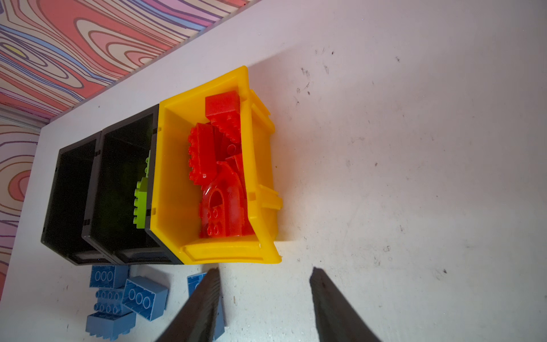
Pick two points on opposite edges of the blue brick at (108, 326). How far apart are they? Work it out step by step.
Physical size ~ 7.0 cm
Opposite edges: (86, 326), (134, 326)
Size in the image = 134 - 86 = 48 px
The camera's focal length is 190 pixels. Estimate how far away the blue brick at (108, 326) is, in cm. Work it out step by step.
Distance = focal length * physical size / size in the image = 190 * 7.0 / 48 = 27.7 cm
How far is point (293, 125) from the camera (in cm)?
24.2
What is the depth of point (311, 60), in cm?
25.2
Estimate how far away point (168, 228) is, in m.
0.204
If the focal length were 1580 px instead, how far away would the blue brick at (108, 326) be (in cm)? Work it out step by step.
Distance = focal length * physical size / size in the image = 1580 * 7.0 / 48 = 230.4 cm
